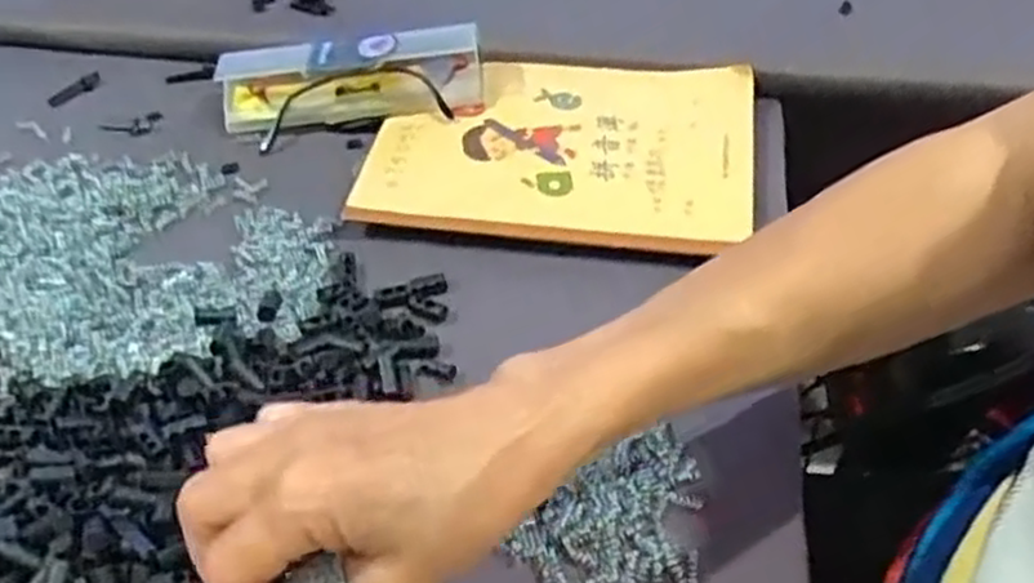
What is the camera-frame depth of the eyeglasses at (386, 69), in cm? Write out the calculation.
Edges: (259, 144), (451, 109)
Actual size across the line of sight ≈ 11.3 cm
Apparent size = √((451 - 259)² + (144 - 109)²) = 195 px
Focal length ≈ 910 px
Distance = focal length · actual size / apparent size = 910 · 11.3 / 195 = 52.7 cm
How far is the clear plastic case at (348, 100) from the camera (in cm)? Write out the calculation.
Edges: (223, 93), (480, 63)
Actual size across the line of sight ≈ 15.0 cm
Apparent size = √((480 - 223)² + (93 - 63)²) = 259 px
Distance = focal length · actual size / apparent size = 910 · 15.0 / 259 = 52.7 cm
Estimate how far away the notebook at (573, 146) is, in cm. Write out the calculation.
Edges: (365, 154), (754, 160)
Actual size across the line of sight ≈ 21.5 cm
Apparent size = √((754 - 365)² + (160 - 154)²) = 389 px
Distance = focal length · actual size / apparent size = 910 · 21.5 / 389 = 50.3 cm
